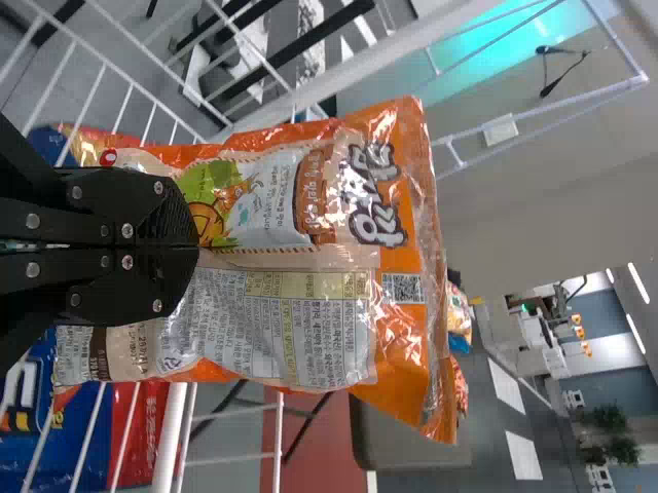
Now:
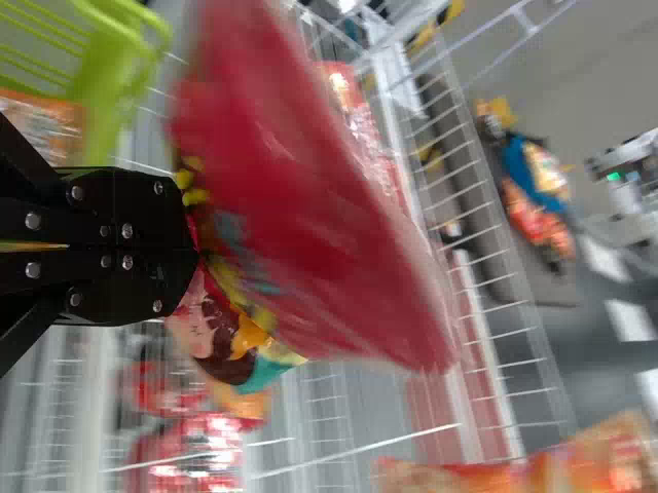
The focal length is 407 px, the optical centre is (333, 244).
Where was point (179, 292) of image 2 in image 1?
on the gripper
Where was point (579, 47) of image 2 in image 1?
[502, 191]
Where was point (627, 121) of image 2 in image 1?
[539, 269]
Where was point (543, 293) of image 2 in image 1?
[431, 453]
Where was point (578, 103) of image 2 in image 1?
[496, 242]
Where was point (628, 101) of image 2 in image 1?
[541, 251]
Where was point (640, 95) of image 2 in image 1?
[551, 248]
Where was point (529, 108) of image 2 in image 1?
[450, 237]
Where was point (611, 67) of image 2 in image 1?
[528, 216]
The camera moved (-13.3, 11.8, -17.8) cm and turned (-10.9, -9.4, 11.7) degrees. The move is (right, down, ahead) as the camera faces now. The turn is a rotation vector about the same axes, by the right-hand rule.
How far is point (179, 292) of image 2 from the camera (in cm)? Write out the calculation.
Same point in image 1: it moves with the camera, so can't triangulate
Depth ≈ 15.6 cm
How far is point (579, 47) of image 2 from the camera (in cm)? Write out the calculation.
Same point in image 1: (502, 191)
Lens distortion: small
Without the rotation = (502, 191) rotated by (10.9, 9.4, -11.7) degrees = (573, 55)
Parallax in y = 55 - 47 = 8 px, too small to triangulate
Depth ≈ 146.0 cm
